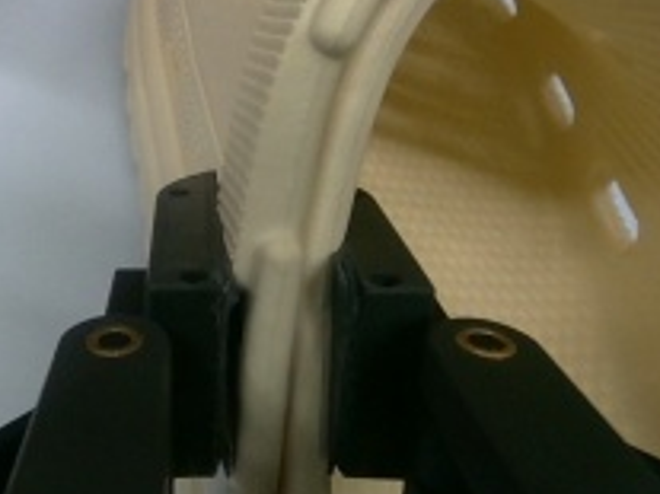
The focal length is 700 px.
closer to viewer pixel (x=381, y=313) vs pixel (x=94, y=109):
pixel (x=381, y=313)
nearer item, pixel (x=62, y=457) vs pixel (x=486, y=234):
pixel (x=62, y=457)
pixel (x=43, y=371) depth (from camera) (inches):
6.2
Distance (pixel (x=381, y=313), pixel (x=94, y=109)) (inches):
5.7
viewer distance to pixel (x=540, y=275) (inches):
7.3
pixel (x=94, y=141) depth value (inches):
7.4
